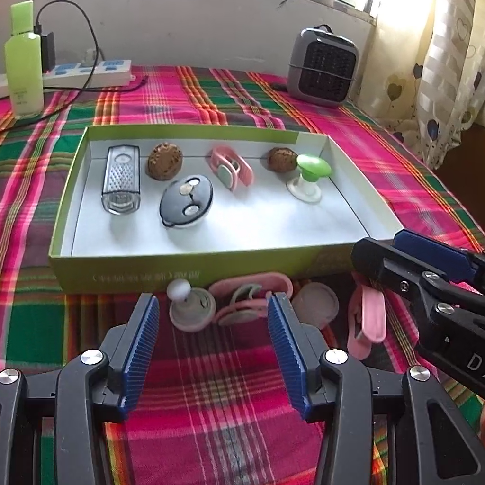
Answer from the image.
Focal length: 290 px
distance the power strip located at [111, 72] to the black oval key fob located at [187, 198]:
306 mm
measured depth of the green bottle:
241 mm
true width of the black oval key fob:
37 mm
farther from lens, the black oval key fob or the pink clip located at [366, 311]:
the black oval key fob
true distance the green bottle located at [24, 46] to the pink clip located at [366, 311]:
417 mm
